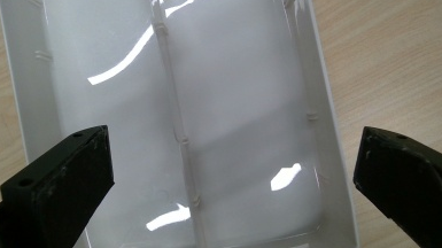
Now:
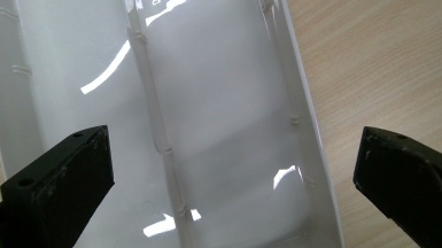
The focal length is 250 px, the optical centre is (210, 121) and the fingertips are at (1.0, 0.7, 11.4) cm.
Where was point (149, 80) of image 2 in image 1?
[167, 71]
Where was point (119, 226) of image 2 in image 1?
[133, 214]
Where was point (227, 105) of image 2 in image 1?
[244, 98]
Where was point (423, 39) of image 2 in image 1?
out of view
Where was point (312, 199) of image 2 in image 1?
[326, 195]
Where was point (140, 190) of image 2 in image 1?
[155, 179]
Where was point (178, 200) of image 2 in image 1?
[193, 190]
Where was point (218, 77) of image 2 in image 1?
[236, 70]
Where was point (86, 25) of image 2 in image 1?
[108, 14]
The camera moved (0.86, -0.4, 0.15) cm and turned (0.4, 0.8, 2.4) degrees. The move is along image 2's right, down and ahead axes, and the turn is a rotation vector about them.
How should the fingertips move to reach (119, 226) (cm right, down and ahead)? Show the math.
In image 1: (133, 214)
Lens distortion: small
Without the rotation = (133, 214) rotated by (-0.4, -0.8, -2.4) degrees = (133, 220)
Parallax in x = 133 - 119 = 14 px
Pixels from centre = 133 - 210 = -77 px
Depth = (focal length * move right - pixels from centre * move ahead) / parallax = (250 * 0.86 - (-77) * 0.15) / 14 = (215 - (-11.55)) / 14 = 226.55 / 14 = 16.2 cm
Right of the camera = (x - centre x) * depth / focal length = (119 - 210) * 16.2 / 250 = -5.9 cm
Down from the camera = (y - centre y) * depth / focal length = (226 - 121) * 16.2 / 250 = 6.8 cm
From the fingertips = (right, down, depth) - fingertips = (-5.9, 6.8, 16.2) - (1.0, 0.7, 11.4) = (-6.9, 6.1, 4.8) cm
Between the fingers? no
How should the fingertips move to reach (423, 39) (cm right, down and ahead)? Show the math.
In image 1: out of view, so can't triangulate
Depth by eye ≈ 15.3 cm
Right of the camera ≈ 13.2 cm
Down from the camera ≈ -5.1 cm
From the fingertips = (right, down, depth) - fingertips = (13.2, -5.1, 15.3) - (1.0, 0.7, 11.4) = (12.2, -5.8, 3.9) cm
Between the fingers? no
